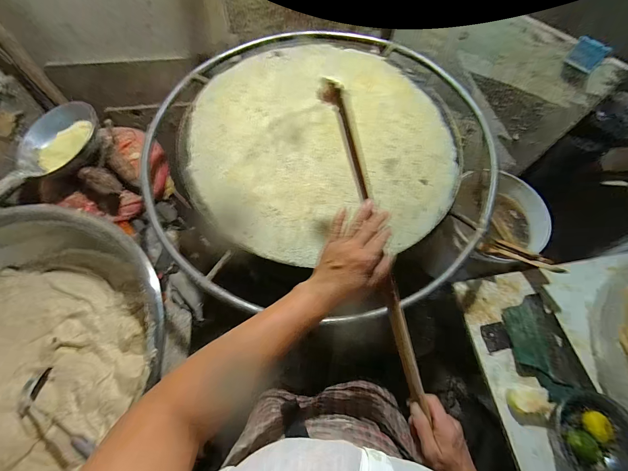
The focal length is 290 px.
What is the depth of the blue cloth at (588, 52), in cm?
69.1
